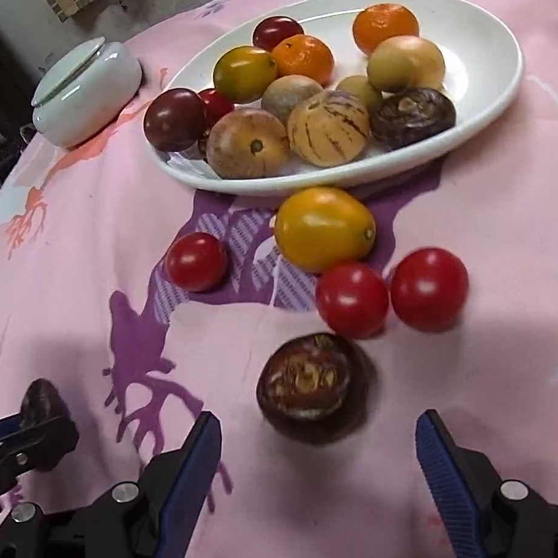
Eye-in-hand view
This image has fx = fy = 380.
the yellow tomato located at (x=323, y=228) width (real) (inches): 1.6
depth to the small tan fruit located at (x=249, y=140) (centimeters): 16.0
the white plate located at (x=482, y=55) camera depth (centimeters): 18.3
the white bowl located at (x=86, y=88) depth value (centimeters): 26.5
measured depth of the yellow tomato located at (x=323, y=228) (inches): 5.7
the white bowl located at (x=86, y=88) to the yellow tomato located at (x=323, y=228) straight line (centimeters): 33.2
